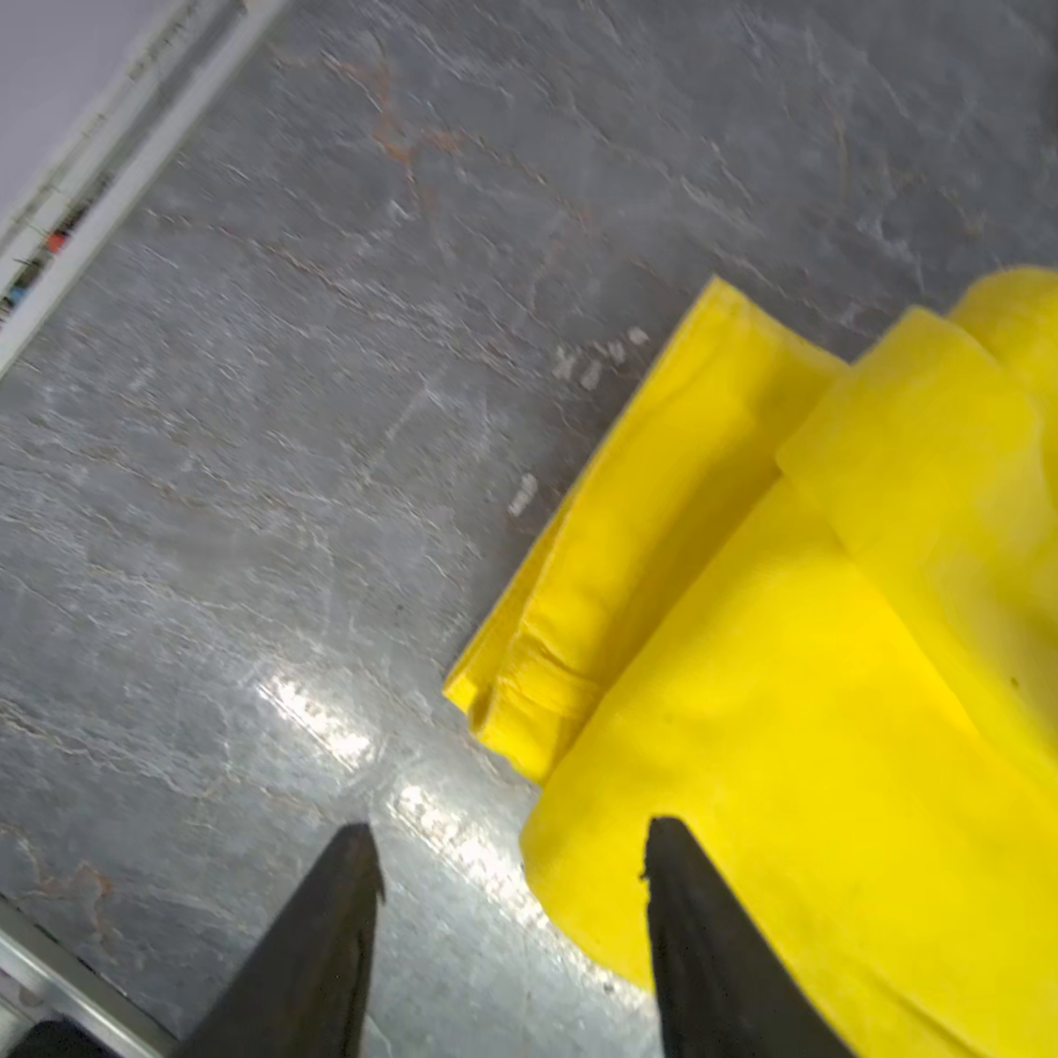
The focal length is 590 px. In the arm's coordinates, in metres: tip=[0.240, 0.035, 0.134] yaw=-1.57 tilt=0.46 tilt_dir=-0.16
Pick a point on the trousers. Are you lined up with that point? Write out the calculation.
Trousers: at (924, 733)
Where the gripper would land: (469, 668)
Offset right in the picture ≈ 0.119 m
Offset up in the picture ≈ -0.004 m
Picture right, in the arm's axes = (cos(yaw), sin(yaw)) = (cos(-1.57), sin(-1.57)) = (0.001, -1.000)
Picture up, in the arm's axes = (-sin(yaw), cos(yaw)) = (1.000, 0.001)
Move = offset right × picture right + offset up × picture up = 0.119 × (0.001, -1.000) + (-0.004) × (1.000, 0.001) = (-0.004, -0.119) m
Target = tip + move = (0.240, 0.035) + (-0.004, -0.119) = (0.236, -0.084) m
Distance to move = √((-0.004)² + (-0.119)²) = 0.119 m
Lined up (within 0.02 m)? 0.119 ≥ 0.02, so no
